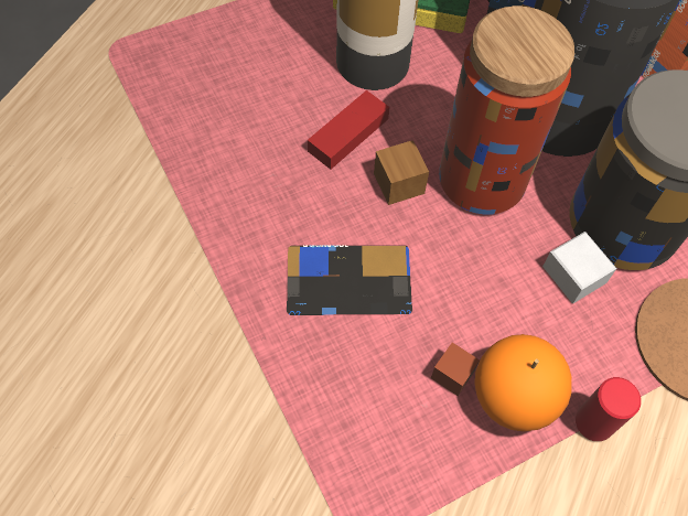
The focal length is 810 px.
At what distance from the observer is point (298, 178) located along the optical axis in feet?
1.978

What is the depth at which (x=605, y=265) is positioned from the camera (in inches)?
21.45

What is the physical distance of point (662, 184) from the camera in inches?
18.75

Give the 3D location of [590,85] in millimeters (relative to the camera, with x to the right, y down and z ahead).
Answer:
(169, -118, 544)

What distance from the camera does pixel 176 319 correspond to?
549mm

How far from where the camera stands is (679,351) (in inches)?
21.21

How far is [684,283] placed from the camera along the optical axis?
0.563 m

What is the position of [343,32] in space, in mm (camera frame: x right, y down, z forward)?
(0, -170, 606)

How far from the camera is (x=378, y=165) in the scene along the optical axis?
58.5 cm

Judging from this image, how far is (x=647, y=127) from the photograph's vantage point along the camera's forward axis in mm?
472

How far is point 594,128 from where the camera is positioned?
58.9cm

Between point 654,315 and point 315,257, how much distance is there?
240mm

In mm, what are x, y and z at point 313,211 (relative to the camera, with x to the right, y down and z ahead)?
(-22, -34, 590)
